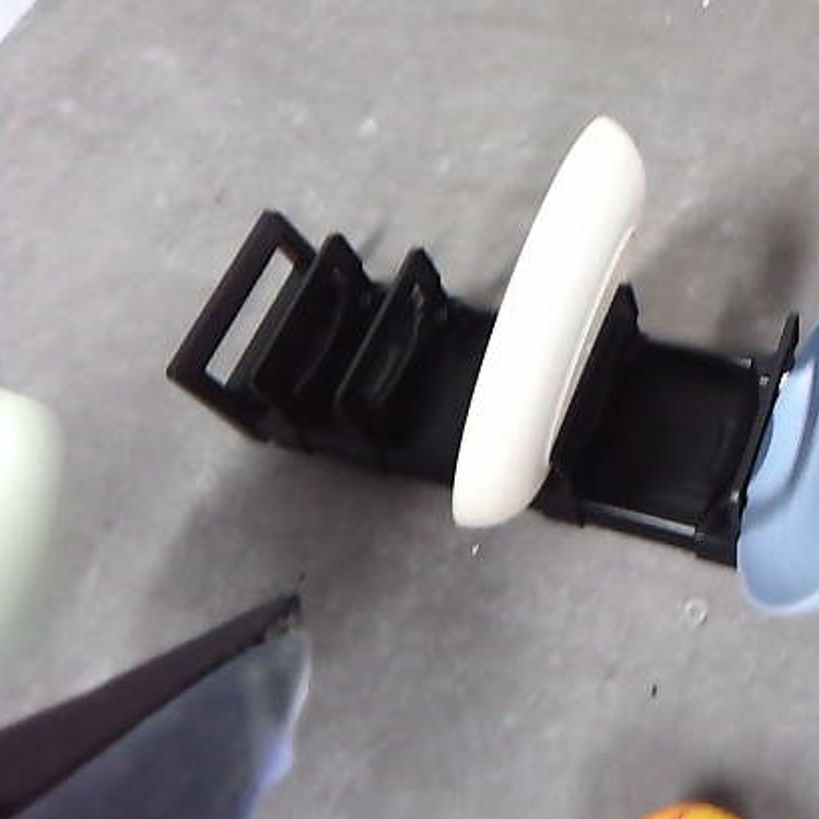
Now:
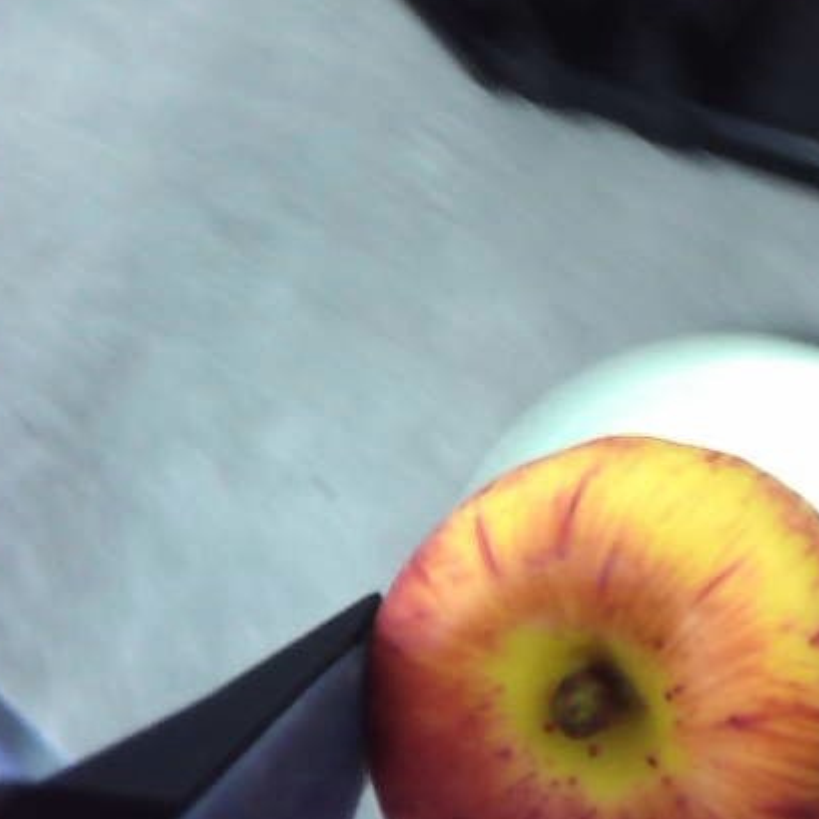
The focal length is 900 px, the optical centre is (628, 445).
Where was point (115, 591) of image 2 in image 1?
out of view
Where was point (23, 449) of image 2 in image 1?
out of view
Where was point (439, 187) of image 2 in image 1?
[209, 498]
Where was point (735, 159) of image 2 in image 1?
[401, 468]
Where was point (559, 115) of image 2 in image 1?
[292, 447]
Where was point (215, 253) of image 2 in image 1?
[37, 557]
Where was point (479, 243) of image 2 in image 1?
[237, 532]
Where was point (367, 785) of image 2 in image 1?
on the gripper
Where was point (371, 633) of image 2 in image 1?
on the gripper
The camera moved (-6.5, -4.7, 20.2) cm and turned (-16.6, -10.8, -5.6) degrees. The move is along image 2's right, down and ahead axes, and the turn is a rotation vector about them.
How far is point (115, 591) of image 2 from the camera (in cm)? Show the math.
Same point in image 1: out of view, so can't triangulate
Estimated depth ≈ 38.9 cm
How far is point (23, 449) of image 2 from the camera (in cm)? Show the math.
Same point in image 1: out of view, so can't triangulate
Estimated depth ≈ 42.8 cm
